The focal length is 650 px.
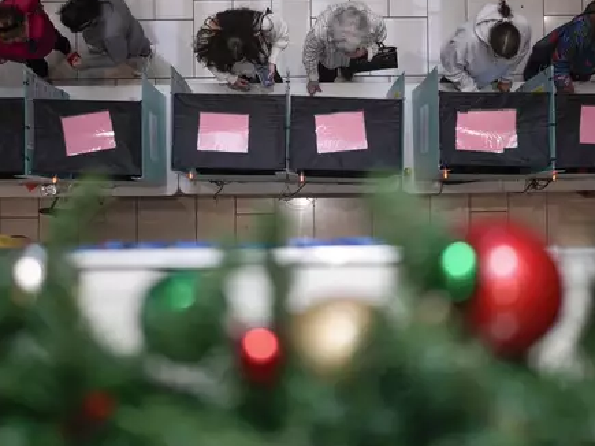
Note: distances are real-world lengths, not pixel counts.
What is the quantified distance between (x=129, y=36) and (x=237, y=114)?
3.87 feet

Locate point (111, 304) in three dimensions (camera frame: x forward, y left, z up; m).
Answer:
(0.73, 0.21, -0.09)

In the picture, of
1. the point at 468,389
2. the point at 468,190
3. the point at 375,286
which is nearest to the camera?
the point at 468,389

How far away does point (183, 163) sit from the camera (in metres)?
2.86

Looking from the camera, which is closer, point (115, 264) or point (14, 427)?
point (14, 427)

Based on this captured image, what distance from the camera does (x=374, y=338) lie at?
1.62 feet

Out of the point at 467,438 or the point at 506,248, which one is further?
the point at 506,248

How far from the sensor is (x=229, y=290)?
22.3 inches

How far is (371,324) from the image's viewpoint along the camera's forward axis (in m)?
0.49

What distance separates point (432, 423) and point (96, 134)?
2.61m

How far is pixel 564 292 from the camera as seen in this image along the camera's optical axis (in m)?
0.57

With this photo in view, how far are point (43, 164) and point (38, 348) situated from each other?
247 cm

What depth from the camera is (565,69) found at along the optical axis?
3.38 m

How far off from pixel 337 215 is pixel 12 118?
81.0 inches

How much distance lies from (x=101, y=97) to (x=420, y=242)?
10.1 feet

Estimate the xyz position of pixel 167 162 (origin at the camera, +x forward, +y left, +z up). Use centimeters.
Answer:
(334, 66, 31)

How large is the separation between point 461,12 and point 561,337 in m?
4.05

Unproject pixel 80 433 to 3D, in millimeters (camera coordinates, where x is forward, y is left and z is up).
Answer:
(541, 179, -173)

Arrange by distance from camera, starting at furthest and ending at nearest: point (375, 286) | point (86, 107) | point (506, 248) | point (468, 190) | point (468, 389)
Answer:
1. point (468, 190)
2. point (86, 107)
3. point (375, 286)
4. point (506, 248)
5. point (468, 389)

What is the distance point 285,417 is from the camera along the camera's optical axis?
1.70 ft

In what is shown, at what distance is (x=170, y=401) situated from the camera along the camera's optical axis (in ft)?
1.74

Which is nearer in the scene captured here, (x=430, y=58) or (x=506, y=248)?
(x=506, y=248)

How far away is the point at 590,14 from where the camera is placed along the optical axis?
3.13m
